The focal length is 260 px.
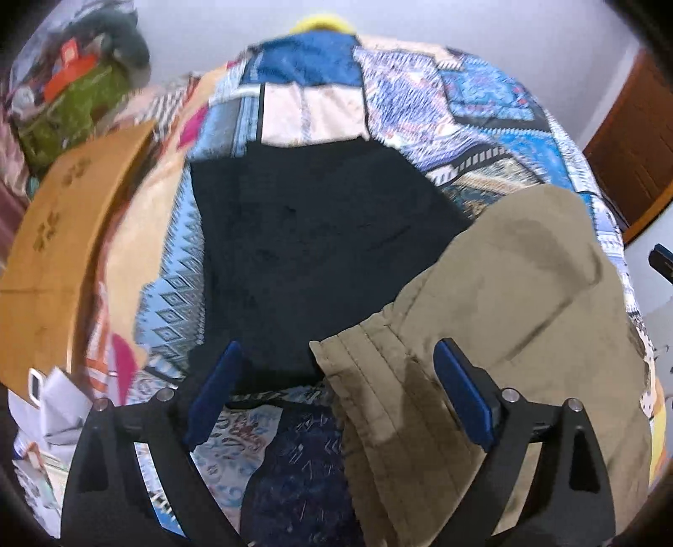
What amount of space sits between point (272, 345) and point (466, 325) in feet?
0.424

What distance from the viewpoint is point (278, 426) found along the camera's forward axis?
16.8 cm

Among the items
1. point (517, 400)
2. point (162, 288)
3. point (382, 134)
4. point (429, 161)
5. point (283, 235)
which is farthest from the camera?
point (382, 134)

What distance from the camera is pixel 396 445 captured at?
10.8 centimetres

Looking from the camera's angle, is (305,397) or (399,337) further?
(305,397)

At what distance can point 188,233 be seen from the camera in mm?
219

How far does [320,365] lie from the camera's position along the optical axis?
150mm

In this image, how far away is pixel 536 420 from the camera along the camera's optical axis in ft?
0.168

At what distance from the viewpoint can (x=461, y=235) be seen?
176 millimetres

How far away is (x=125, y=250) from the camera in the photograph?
18.9 centimetres

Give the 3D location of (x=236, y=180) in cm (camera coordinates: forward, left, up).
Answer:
(24.1, 10.5, 9.4)

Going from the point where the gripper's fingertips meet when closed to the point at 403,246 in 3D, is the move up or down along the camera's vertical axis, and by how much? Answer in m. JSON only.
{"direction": "up", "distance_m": 0.057}

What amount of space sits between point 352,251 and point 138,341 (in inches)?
7.39

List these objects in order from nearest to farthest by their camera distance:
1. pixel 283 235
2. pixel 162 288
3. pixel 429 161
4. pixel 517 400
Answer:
pixel 517 400, pixel 162 288, pixel 283 235, pixel 429 161

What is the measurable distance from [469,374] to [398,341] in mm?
68

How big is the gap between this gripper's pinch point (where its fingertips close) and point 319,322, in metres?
0.060

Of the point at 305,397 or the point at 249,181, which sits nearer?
the point at 305,397

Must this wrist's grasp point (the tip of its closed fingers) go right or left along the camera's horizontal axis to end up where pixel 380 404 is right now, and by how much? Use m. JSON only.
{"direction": "right", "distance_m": 0.023}

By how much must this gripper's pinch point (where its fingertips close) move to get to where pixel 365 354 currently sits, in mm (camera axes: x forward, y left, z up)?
(16, -16, -14)

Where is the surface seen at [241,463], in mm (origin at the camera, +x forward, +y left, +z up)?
(134, 67, -134)

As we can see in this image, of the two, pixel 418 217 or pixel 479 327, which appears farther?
pixel 418 217

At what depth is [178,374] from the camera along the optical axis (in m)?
0.139

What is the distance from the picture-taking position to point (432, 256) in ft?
0.711

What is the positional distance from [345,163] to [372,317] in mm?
190

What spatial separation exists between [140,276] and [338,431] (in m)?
0.201

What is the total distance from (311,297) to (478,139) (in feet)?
0.949

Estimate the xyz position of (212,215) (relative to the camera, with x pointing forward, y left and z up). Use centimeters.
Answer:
(22.6, 12.1, 5.4)
